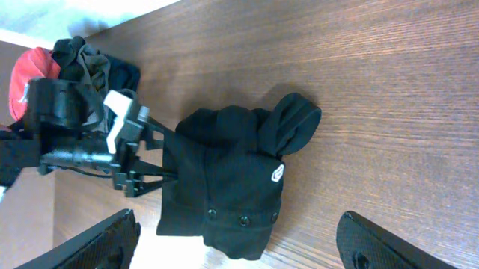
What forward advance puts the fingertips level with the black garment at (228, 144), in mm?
208 mm

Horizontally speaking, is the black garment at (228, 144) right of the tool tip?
no

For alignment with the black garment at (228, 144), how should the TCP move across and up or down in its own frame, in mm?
left: 13 mm, then down: 72 mm

